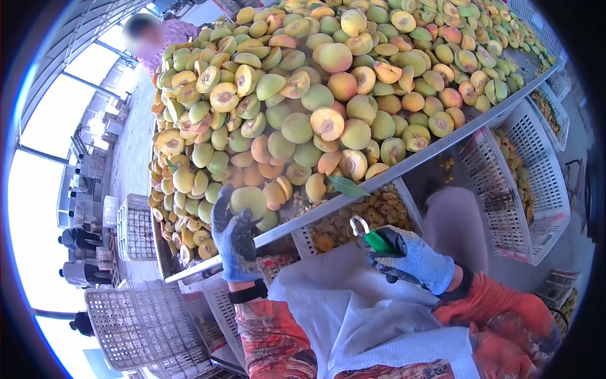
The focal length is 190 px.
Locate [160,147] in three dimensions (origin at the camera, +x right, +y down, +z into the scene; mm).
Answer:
(-377, -122, 392)

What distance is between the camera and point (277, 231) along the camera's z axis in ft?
1.310

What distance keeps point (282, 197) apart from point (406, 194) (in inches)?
12.97

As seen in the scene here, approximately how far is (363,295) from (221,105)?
1.782ft

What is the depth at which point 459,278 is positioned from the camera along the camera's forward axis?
0.191 m

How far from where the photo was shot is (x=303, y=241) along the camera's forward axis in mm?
598

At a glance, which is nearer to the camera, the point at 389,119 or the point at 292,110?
the point at 389,119

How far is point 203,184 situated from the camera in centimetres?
43.3

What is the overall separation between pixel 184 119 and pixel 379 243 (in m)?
0.483

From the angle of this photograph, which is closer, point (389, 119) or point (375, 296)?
point (389, 119)

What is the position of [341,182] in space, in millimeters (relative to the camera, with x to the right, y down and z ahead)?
(70, -24, 367)

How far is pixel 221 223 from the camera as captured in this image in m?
0.314

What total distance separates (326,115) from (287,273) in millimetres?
418

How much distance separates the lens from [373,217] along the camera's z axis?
1.846ft

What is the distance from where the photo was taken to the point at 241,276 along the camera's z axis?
0.925 feet

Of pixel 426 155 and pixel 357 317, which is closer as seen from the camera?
pixel 426 155

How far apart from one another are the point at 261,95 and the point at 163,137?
28.4 cm

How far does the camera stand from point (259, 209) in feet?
1.052

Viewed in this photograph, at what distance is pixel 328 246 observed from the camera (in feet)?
1.962

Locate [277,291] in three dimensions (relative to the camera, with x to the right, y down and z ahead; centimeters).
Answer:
(-7.0, 25.0, 45.1)

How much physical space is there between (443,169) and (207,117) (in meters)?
0.881
